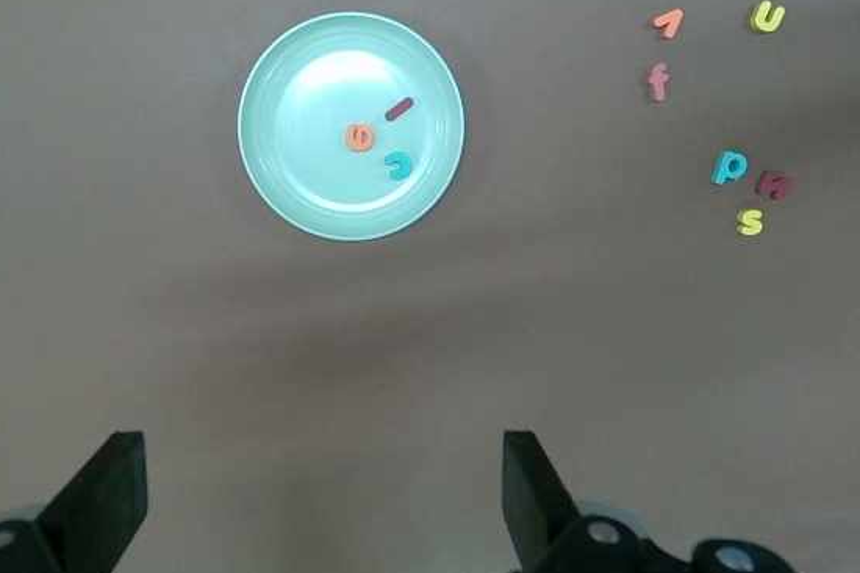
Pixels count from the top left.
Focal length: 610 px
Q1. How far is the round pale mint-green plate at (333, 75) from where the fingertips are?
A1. 41.8 centimetres.

